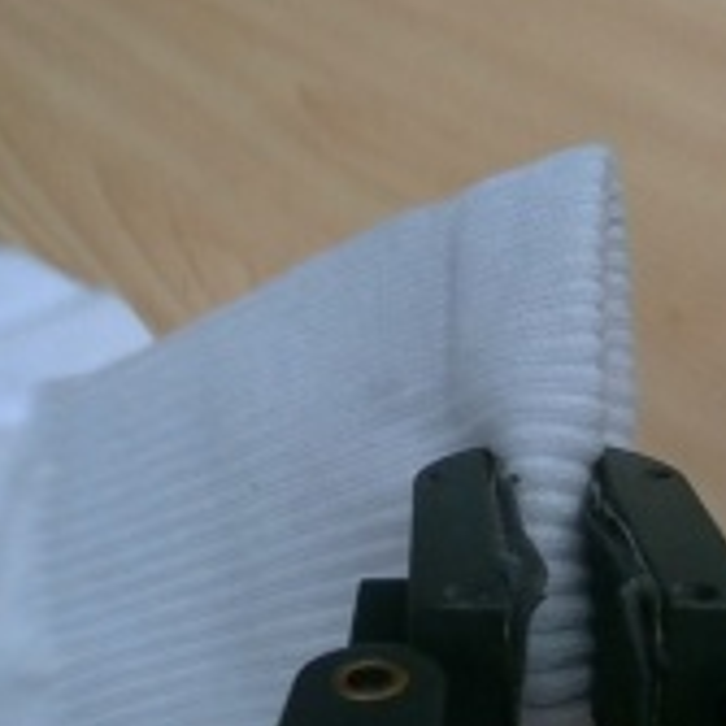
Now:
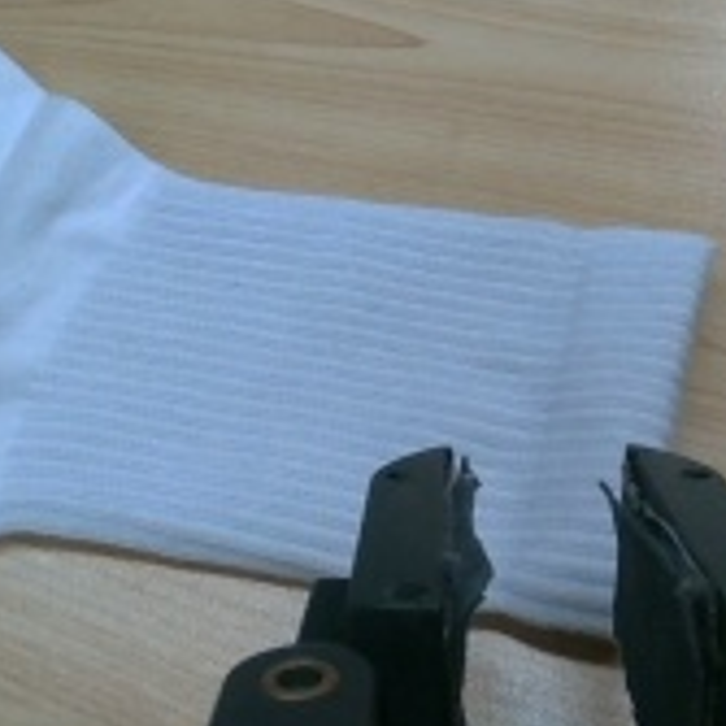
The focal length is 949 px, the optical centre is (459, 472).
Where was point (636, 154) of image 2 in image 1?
out of view
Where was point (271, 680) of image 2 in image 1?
on the gripper
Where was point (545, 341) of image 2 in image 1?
moved
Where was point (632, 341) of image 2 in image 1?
moved
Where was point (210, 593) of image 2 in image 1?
out of view
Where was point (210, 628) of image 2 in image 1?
out of view
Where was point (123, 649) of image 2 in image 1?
out of view
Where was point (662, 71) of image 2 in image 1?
out of view
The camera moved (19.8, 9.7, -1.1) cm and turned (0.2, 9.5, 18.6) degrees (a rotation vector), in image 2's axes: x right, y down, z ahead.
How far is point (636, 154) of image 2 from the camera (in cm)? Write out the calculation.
In image 1: out of view, so can't triangulate
Estimated depth ≈ 17.9 cm
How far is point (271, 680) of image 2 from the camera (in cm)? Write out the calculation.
In image 1: it moves with the camera, so can't triangulate
Estimated depth ≈ 7.1 cm
